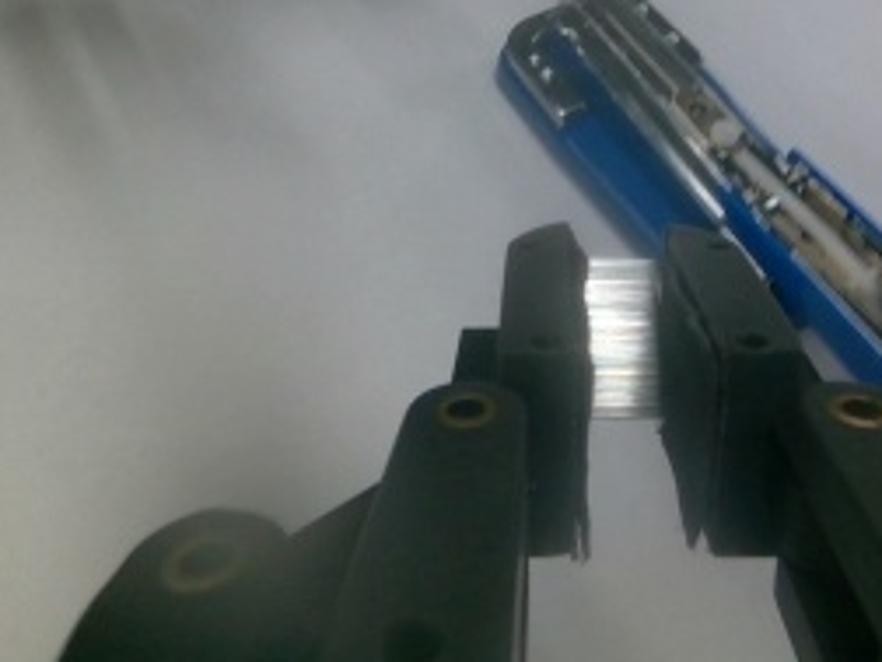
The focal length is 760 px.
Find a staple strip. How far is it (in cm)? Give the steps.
Location: (621, 331)
Opposite edges: (620, 260), (624, 417)
Span in pixels = √((624 − 620)² + (417 − 260)²) = 157 px
True span ≈ 2.0 cm
Depth = focal length × true span ÷ span in pixels = 760 × 2.0 ÷ 157 = 9.7 cm
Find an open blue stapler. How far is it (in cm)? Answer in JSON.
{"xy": [789, 215], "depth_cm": 18.2}
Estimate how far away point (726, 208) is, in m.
0.190
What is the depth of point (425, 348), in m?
0.200
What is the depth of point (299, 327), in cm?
20.5
